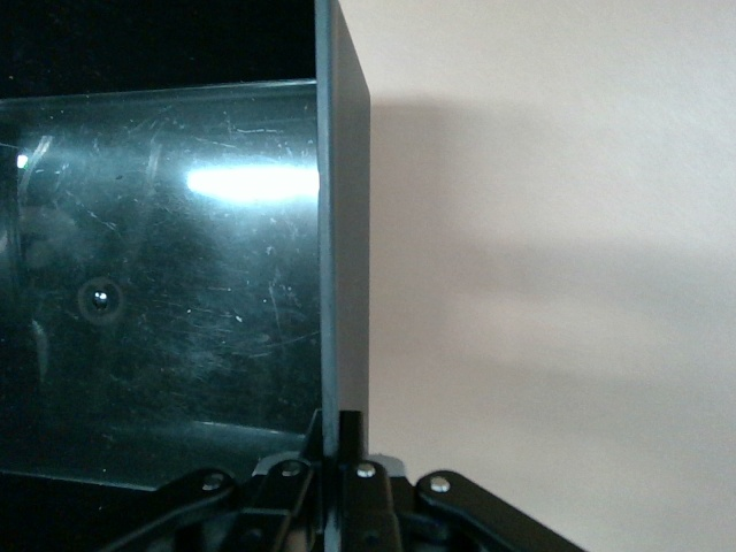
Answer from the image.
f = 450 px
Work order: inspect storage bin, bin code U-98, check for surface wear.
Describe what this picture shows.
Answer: A black gripper is at the side wall of a dark, shiny container, with a plain pale surface beside it.
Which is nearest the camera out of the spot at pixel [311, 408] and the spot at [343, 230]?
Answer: The spot at [343, 230] is closer.
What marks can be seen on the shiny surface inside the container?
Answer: It has many fine, light scratches and scuffs.
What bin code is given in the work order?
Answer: The bin code is U-98.
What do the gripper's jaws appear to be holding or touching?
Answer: The jaws appear to be closed around the edge of a dark, open container.
